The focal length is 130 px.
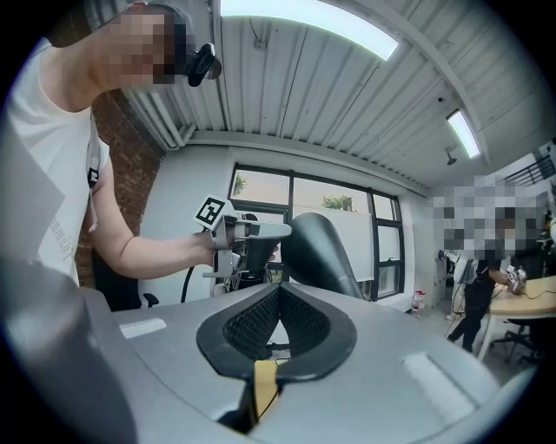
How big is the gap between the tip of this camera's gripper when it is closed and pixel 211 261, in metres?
0.172

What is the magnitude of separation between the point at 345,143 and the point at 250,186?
1.654 meters

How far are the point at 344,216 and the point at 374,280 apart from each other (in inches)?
50.69

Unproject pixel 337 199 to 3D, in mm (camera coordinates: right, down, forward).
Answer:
(1045, -390, 2256)

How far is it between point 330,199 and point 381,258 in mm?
1519

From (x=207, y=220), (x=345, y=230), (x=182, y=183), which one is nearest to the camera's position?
(x=207, y=220)

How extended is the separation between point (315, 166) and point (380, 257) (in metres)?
2.039

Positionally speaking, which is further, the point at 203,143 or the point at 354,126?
the point at 203,143

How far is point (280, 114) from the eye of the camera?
1435 mm

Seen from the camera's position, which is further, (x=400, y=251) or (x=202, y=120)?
(x=400, y=251)

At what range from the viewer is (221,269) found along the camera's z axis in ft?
0.685

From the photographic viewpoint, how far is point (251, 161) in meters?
2.010

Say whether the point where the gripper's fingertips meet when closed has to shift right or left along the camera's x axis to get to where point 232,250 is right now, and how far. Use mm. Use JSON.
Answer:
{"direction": "left", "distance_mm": 81}

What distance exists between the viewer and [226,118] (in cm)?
148.6

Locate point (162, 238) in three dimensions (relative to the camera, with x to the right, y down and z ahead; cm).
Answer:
(-156.3, 23.3, 141.1)

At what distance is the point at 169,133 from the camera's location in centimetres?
127.2

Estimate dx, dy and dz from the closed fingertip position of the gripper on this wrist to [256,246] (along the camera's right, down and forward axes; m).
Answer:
(-0.035, -0.007, 0.131)

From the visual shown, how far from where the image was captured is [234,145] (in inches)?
69.88

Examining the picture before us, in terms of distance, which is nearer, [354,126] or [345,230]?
[354,126]

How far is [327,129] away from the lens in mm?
1594

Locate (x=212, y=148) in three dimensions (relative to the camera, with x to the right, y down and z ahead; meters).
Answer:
(-1.049, -1.141, 1.786)

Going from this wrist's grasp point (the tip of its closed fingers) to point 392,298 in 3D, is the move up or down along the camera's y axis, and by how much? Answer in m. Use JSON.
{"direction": "down", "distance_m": 1.388}

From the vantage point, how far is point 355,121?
1352 millimetres

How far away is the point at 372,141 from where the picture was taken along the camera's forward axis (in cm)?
160.1

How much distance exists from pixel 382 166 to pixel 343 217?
1.338 meters

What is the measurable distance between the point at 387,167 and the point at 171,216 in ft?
12.359

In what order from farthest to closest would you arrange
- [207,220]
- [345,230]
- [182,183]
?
[345,230]
[182,183]
[207,220]
